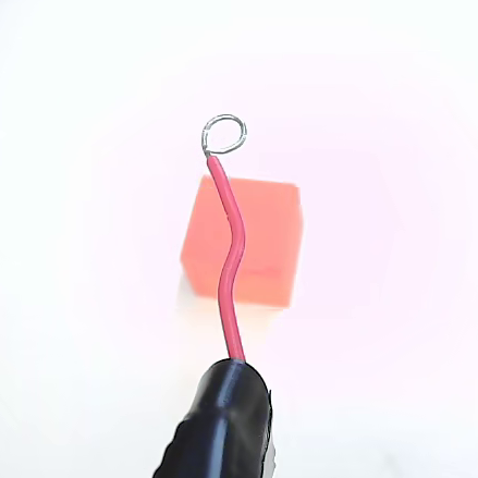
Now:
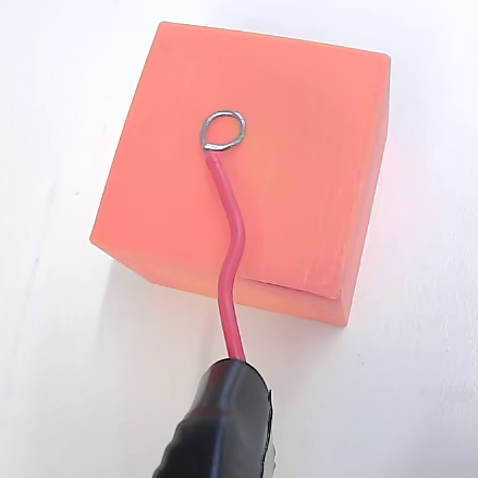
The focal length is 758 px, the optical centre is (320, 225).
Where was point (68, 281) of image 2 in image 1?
[169, 312]
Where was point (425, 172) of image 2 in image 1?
[329, 259]
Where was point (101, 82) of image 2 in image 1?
[179, 225]
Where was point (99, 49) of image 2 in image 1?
[176, 210]
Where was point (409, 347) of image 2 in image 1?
[325, 330]
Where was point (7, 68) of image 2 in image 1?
[128, 217]
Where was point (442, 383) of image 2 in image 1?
[341, 344]
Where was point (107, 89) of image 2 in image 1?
[182, 228]
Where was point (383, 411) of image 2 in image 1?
[315, 357]
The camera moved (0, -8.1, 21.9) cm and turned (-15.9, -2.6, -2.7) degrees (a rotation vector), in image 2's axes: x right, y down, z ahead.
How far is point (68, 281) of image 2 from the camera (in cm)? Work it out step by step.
Match in image 1: (169, 312)
Lens distortion: too large to triangulate
Depth by eye ≈ 17.6 cm
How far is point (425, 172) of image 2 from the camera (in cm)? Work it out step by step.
Match in image 1: (329, 259)
Lens distortion: small
Corrected for the turn = (329, 259) rotated by (15.9, 2.6, 2.7) degrees = (368, 47)
Disparity in y = 47 - 172 = -125 px
Pixels from centre = 47 - 225 = -178 px
Depth = (focal length × move down - pixels from centre × move ahead) / disparity = (758 × (-8.1) - (-178) × 21.9) / (-125) = (-6139.8 - (-3898.2)) / (-125) = -2241.6 / (-125) = 17.9 cm
